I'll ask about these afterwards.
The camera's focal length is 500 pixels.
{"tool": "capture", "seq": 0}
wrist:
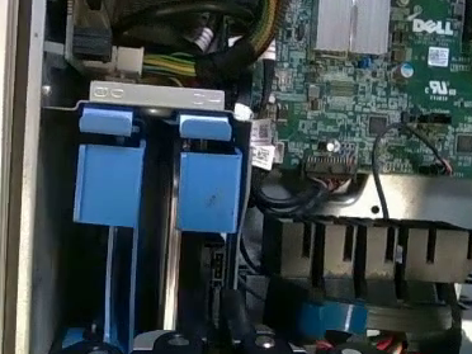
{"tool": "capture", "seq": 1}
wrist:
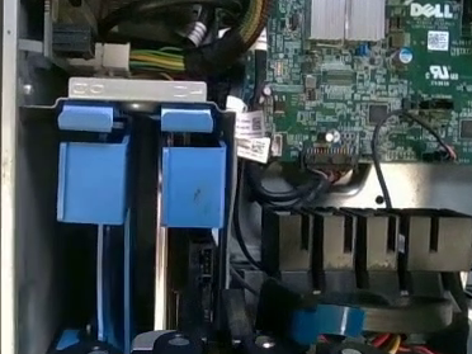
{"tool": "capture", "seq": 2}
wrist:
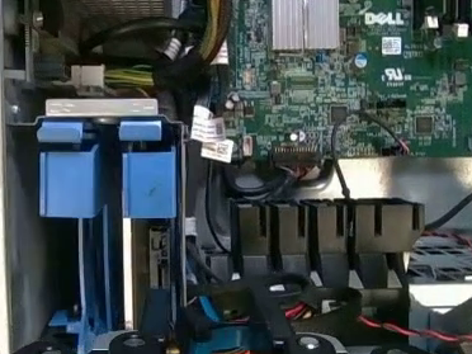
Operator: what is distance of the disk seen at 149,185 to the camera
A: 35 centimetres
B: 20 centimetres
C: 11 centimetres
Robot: B
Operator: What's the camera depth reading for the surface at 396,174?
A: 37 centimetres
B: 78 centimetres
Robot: A
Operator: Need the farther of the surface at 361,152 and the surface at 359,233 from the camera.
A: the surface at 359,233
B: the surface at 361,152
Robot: B
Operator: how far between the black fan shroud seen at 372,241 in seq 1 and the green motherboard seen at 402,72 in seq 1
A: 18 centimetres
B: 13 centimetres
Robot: B
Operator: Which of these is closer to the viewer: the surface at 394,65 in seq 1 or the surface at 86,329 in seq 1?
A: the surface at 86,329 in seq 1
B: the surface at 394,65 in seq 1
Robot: A
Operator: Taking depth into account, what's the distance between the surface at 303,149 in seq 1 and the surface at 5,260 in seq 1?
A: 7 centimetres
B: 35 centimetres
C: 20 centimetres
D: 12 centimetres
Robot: C
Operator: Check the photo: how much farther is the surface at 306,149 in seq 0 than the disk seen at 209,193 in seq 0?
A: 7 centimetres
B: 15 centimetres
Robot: B
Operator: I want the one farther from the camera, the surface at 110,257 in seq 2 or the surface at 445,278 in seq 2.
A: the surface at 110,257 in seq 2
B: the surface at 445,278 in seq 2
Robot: B
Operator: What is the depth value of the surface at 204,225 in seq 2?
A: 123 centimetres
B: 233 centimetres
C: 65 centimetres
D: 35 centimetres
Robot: D
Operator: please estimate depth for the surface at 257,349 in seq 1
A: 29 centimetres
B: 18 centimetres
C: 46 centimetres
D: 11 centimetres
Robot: D
